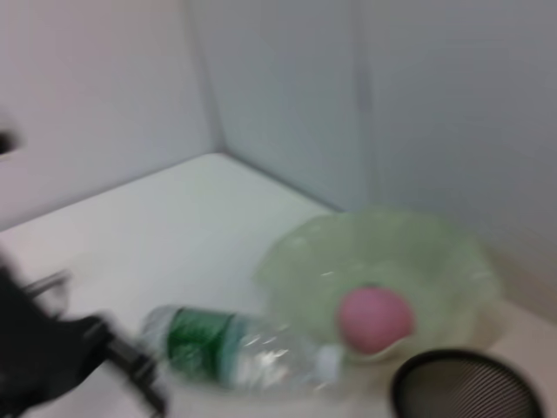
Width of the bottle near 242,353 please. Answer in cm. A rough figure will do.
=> Close to 6 cm.
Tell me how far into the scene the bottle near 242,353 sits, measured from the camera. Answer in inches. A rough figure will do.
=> Depth: 16 in.
